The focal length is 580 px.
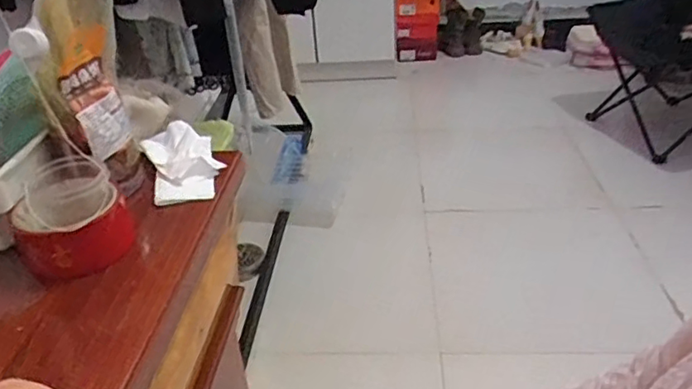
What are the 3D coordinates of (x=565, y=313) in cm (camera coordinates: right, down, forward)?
(61.0, 33.0, 160.1)

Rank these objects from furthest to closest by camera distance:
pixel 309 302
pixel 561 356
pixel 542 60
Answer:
pixel 542 60 → pixel 309 302 → pixel 561 356

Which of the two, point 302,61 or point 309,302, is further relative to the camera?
point 302,61

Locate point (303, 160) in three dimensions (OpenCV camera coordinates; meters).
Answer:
(-0.153, -0.120, 2.073)

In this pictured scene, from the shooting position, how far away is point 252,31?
1.440 metres

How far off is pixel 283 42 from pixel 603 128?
4.112 ft

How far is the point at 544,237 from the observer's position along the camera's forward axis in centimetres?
172.1

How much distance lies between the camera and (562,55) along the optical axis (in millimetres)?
2408

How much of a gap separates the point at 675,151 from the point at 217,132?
1.474m

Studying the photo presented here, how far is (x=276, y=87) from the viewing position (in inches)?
65.82

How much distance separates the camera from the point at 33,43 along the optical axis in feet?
1.454

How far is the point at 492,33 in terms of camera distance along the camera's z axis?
9.081 feet

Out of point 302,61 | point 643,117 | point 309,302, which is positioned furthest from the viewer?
point 302,61

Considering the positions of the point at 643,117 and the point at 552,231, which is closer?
the point at 552,231

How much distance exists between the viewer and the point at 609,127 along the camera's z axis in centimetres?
212.3

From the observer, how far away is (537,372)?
4.411 feet

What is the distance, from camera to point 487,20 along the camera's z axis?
2767 mm

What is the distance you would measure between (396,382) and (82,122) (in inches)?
41.62

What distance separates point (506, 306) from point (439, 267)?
0.710ft

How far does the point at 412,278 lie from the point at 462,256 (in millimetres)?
191

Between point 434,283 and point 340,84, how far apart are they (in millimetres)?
1202

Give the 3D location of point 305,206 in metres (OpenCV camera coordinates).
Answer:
(-0.134, 0.039, 1.891)

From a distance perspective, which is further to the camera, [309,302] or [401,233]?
[401,233]
